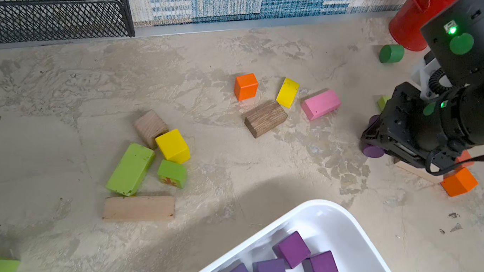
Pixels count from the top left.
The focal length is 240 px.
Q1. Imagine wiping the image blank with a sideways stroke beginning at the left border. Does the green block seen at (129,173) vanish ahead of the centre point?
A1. yes

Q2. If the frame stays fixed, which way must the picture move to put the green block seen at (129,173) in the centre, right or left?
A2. right

